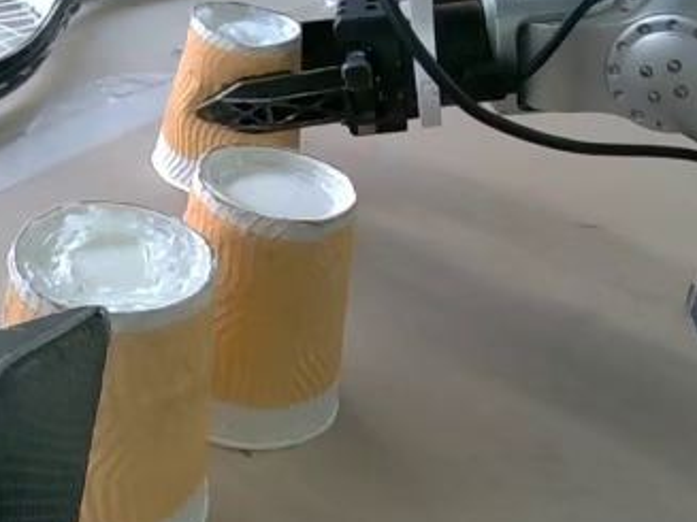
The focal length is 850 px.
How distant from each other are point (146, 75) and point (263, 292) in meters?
0.32

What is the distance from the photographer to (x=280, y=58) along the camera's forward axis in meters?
0.38

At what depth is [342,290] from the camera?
0.28 meters

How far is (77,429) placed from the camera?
0.09 m

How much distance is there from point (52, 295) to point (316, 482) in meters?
0.12

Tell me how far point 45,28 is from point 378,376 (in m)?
0.32

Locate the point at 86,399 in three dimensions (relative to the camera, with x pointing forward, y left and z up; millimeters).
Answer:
(92, 29, -16)

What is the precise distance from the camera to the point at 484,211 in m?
0.48

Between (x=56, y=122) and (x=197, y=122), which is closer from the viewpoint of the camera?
(x=197, y=122)

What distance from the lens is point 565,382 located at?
354 millimetres

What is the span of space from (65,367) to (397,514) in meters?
0.20

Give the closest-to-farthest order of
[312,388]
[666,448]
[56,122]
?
[312,388] < [666,448] < [56,122]

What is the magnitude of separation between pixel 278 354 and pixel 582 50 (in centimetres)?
19.2

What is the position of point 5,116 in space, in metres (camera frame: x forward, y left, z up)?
(0.448, 0.185, 0.078)

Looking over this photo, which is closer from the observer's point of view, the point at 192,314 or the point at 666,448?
the point at 192,314

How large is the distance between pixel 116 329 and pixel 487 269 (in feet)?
0.85

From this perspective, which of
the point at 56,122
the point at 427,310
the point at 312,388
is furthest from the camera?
the point at 56,122

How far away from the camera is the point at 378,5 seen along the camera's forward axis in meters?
0.35

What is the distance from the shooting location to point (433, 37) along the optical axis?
349mm

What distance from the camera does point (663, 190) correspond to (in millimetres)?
574

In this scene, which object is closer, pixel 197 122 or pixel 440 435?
pixel 440 435

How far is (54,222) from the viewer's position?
219 millimetres

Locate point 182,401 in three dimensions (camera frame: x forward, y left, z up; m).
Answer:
(0.217, 0.043, -0.037)
